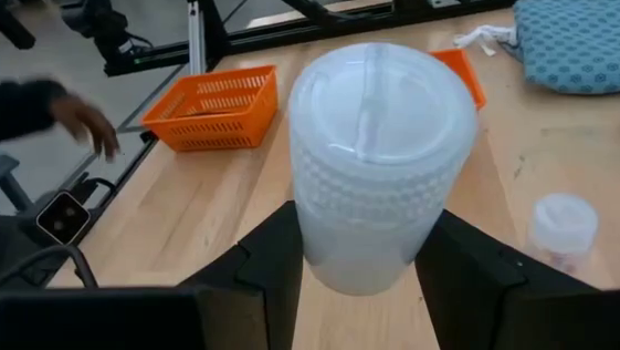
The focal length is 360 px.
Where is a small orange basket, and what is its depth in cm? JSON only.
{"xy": [232, 91], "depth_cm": 49.5}
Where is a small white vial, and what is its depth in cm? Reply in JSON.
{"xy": [564, 223], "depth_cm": 19.6}
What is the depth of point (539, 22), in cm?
41.3
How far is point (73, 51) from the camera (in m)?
3.181
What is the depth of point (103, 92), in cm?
294.5
